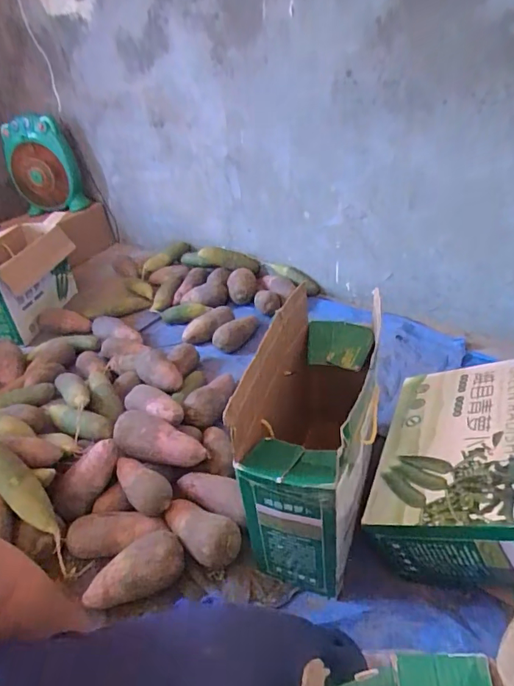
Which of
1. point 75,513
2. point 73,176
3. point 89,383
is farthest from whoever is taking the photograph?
point 73,176

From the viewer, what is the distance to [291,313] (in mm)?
727

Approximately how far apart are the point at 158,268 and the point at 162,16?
71.6 cm

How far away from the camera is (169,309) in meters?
1.32

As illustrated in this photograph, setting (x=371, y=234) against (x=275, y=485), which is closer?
(x=275, y=485)

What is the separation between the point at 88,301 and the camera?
162.1cm

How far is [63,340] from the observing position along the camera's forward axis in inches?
48.67

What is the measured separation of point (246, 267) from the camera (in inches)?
54.97

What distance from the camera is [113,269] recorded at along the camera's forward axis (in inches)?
60.84

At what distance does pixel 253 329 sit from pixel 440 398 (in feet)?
1.83

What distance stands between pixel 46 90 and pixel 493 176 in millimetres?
1283

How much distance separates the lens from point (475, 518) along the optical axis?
564mm

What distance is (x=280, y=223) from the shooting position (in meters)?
1.32

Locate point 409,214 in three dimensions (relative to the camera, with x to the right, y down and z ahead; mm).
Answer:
(375, -316, 1105)

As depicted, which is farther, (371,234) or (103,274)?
(103,274)

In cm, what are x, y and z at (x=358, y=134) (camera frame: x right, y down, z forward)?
(23.6, -48.5, 104.5)

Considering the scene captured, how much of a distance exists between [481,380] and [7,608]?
719 mm

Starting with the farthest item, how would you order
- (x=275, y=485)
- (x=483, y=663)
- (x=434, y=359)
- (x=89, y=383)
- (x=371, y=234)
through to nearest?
1. (x=371, y=234)
2. (x=434, y=359)
3. (x=89, y=383)
4. (x=275, y=485)
5. (x=483, y=663)

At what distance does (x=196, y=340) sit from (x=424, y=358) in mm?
582

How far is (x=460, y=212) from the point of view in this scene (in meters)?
1.04

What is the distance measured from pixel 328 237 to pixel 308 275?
0.429ft

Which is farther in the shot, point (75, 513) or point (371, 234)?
point (371, 234)

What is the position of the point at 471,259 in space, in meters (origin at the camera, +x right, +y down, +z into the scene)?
(0.514, -0.201, 1.078)
